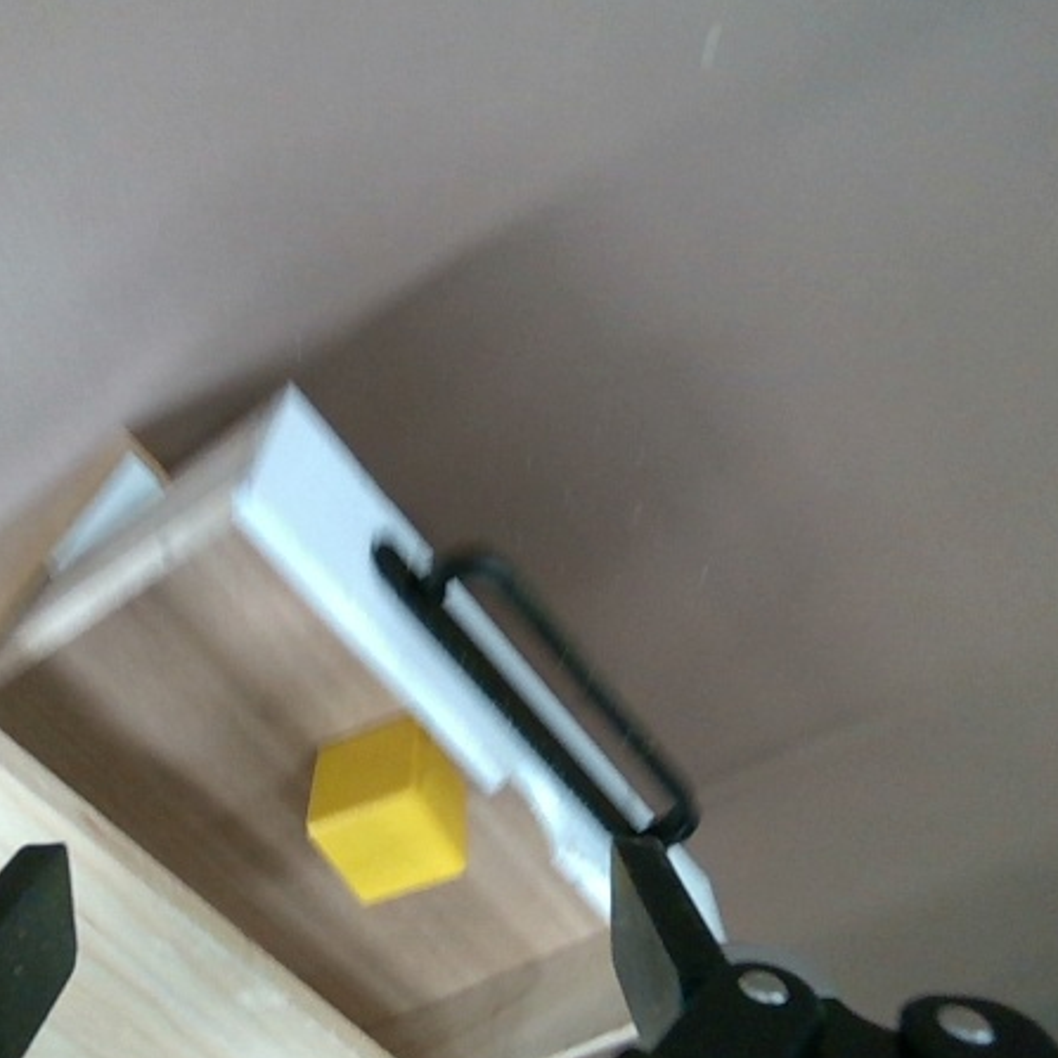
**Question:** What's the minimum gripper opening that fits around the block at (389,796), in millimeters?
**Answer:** 73 millimeters

